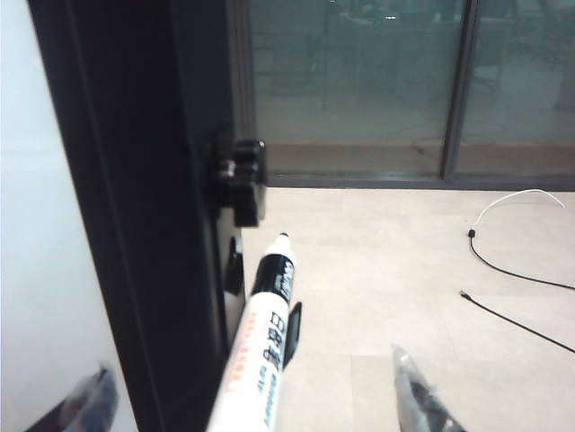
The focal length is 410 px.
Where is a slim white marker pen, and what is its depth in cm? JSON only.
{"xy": [246, 400], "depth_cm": 9.7}
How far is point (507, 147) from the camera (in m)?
2.02
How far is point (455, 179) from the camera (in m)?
2.10
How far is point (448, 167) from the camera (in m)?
2.07
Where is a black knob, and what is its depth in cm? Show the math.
Position in the image: (244, 173)
Edges: (243, 140), (243, 226)
Size in pixels = 226 - 140 = 86 px
Real size ~ 2.1 cm
Distance = focal length * real size / size in pixels = 410 * 2.1 / 86 = 10.0 cm
